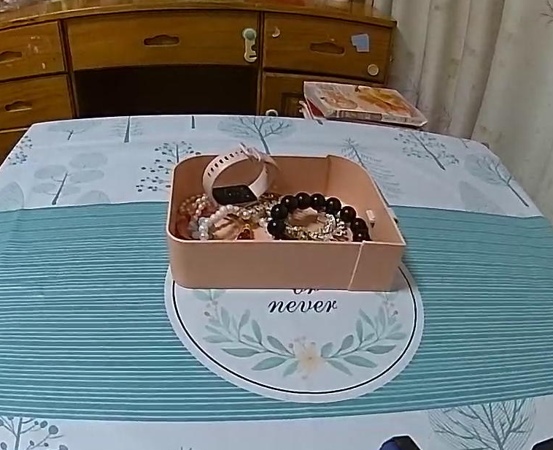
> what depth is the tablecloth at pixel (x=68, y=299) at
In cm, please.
31.3 centimeters
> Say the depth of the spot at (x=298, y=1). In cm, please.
112.4 centimeters
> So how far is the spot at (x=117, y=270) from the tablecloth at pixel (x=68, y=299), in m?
0.047 meters
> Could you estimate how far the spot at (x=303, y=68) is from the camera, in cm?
113.8 centimeters
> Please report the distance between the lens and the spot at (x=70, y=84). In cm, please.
109.1 centimeters
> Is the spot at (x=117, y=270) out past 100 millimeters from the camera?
Yep
